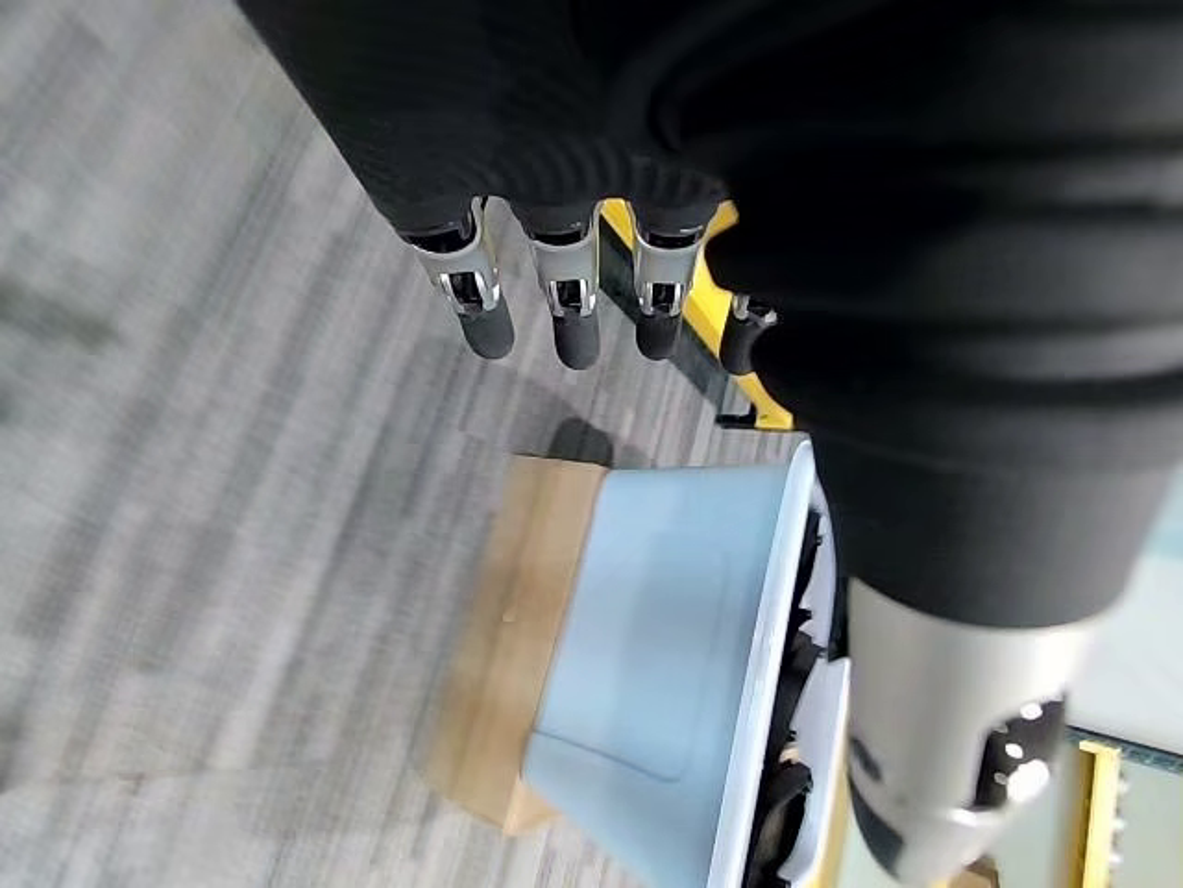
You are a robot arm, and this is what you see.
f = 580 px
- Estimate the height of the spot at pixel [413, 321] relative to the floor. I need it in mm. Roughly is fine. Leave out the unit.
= 0
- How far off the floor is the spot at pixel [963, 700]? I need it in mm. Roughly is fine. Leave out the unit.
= 582
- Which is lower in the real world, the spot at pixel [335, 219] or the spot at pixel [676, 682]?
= spot at pixel [335, 219]
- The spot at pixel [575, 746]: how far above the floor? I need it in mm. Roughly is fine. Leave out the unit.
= 207
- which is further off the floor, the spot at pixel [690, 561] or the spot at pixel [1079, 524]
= spot at pixel [1079, 524]
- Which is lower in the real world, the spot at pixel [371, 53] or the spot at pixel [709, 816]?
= spot at pixel [709, 816]
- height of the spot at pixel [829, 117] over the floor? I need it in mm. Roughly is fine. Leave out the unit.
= 571
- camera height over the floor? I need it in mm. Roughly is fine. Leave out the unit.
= 591
